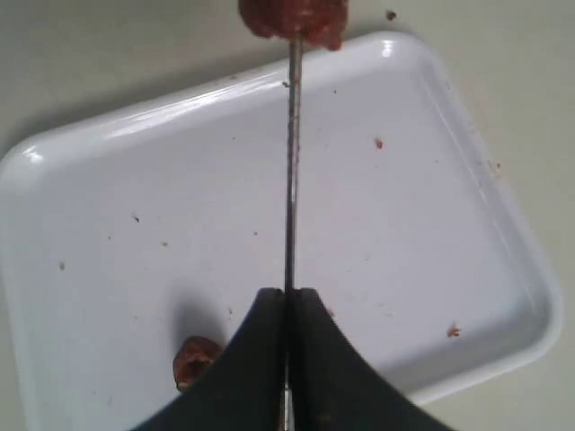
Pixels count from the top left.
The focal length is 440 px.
Say which is nearer to the lens: the spot at (375, 400) or the spot at (181, 101).
(A) the spot at (375, 400)
(B) the spot at (181, 101)
-> (A) the spot at (375, 400)
Length of the straight line joining the spot at (375, 400) and the spot at (114, 267)?
(A) 19.4 cm
(B) 34.7 cm
(C) 62.2 cm
(D) 111.4 cm
-> (A) 19.4 cm
Please determine how far apart the spot at (175, 396) and the spot at (437, 172) are.
(A) 28.4 cm
(B) 11.0 cm
(C) 17.7 cm
-> (C) 17.7 cm
what's the real distance the spot at (314, 109) to the spot at (181, 101)
(A) 14.4 cm
(B) 7.6 cm
-> (B) 7.6 cm
Which is closer: the spot at (437, 172), the spot at (51, 13)?
(A) the spot at (437, 172)
(B) the spot at (51, 13)
-> (A) the spot at (437, 172)
Need depth of the spot at (314, 109) from the camera.
(A) 25.8 cm
(B) 16.9 cm
-> (A) 25.8 cm
Looking at this photo, what's the depth of the spot at (175, 396)?
(A) 42.8 cm
(B) 21.4 cm
(C) 10.7 cm
-> (B) 21.4 cm
